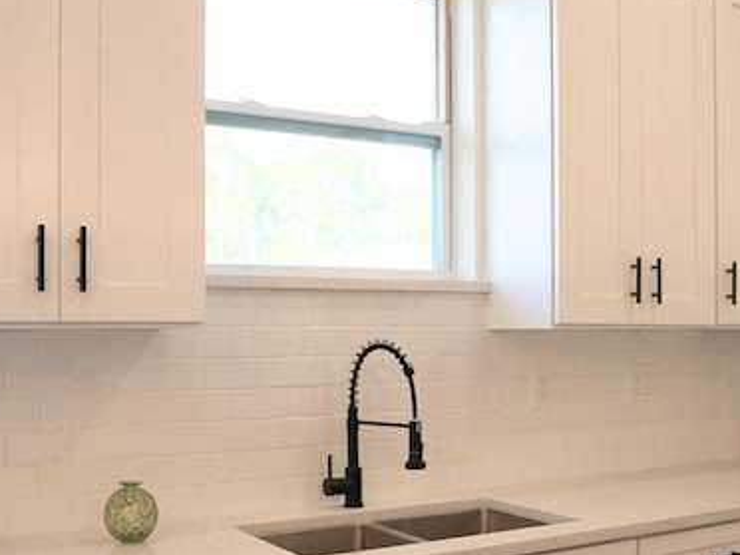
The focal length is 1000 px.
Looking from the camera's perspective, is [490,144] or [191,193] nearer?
[191,193]

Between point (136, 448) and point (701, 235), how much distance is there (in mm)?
1818

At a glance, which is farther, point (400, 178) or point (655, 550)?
point (400, 178)

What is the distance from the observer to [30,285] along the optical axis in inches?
82.1

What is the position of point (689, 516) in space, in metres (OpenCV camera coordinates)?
(0.85, 0.63, 2.59)

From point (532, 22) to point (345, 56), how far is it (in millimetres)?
562

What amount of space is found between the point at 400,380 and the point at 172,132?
1040mm

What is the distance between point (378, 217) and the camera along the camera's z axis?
307 centimetres

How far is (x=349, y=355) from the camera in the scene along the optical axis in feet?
9.30

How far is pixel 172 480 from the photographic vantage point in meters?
2.56

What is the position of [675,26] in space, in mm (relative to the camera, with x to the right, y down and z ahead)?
(932, -762, 3078)

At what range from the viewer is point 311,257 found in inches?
115

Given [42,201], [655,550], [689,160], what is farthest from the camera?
[689,160]

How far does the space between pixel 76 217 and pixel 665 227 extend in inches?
69.0

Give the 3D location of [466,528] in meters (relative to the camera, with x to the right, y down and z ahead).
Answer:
(0.28, 0.73, 2.85)

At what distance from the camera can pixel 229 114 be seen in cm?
284

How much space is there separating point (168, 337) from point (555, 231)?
3.65 ft

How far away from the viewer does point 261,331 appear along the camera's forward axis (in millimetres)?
2714

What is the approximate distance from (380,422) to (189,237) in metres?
0.86

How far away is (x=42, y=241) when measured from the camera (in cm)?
210

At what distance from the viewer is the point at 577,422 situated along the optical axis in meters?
3.26

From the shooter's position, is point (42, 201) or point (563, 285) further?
point (563, 285)

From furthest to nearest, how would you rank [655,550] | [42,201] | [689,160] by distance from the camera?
[689,160] > [655,550] > [42,201]
